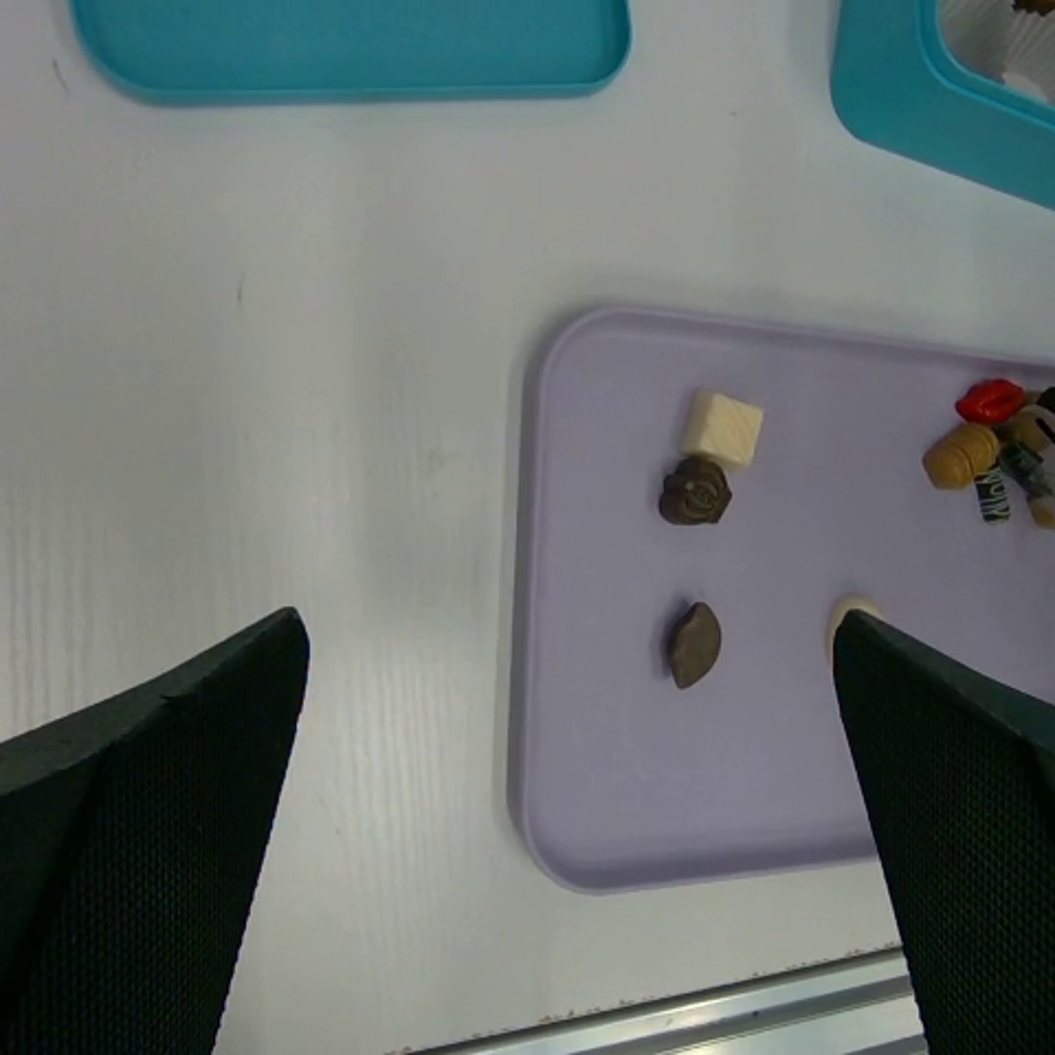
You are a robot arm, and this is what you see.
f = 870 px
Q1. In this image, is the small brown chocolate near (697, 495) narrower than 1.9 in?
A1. Yes.

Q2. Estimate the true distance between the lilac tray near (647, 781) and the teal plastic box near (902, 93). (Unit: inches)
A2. 11.2

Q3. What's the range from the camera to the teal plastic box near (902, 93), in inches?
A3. 12.9

